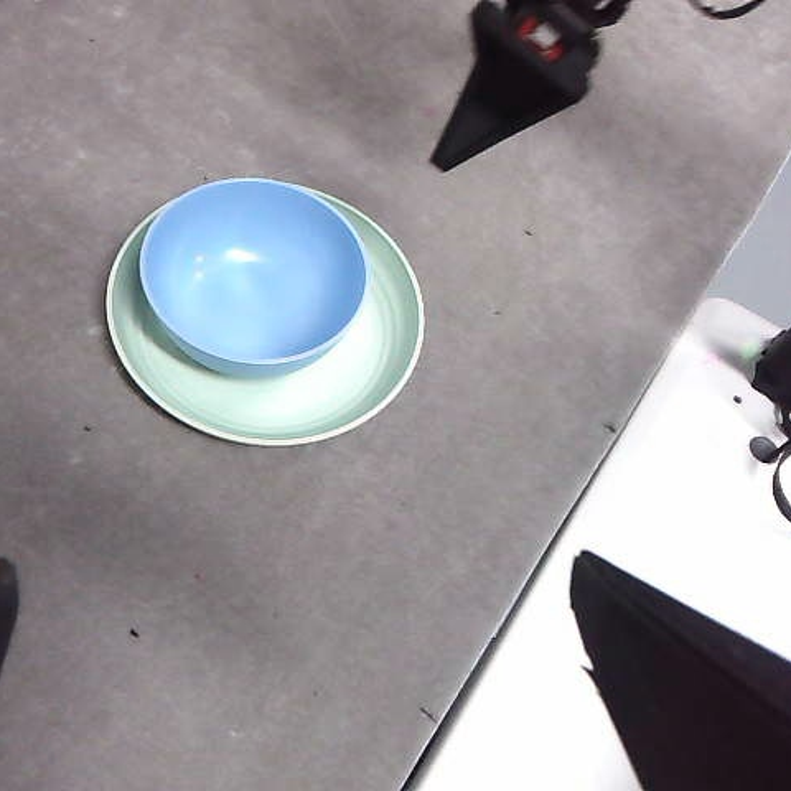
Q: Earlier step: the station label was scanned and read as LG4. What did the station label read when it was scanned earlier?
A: The station label read LG4.
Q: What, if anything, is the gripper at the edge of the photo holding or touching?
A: Nothing visible
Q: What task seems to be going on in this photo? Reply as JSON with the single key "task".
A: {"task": "stacking or unstacking tableware"}
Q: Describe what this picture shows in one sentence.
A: A blue bowl sits on a pale green plate on a grey surface, with black robot parts around the edges of the view.
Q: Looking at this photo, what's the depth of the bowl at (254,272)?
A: 0.50 metres
